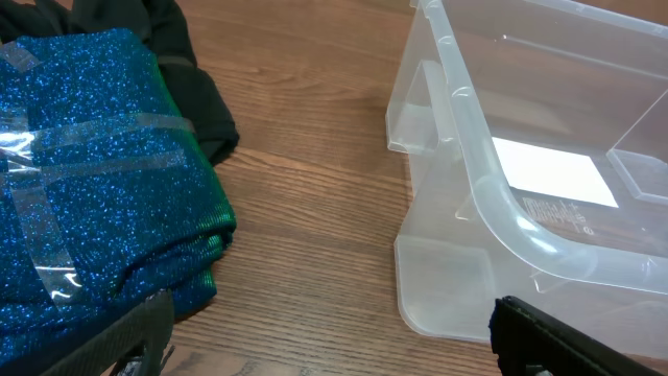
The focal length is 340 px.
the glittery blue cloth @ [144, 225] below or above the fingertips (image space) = above
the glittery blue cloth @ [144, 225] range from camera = 7 inches
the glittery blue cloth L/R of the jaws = left
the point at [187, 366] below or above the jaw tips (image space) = below
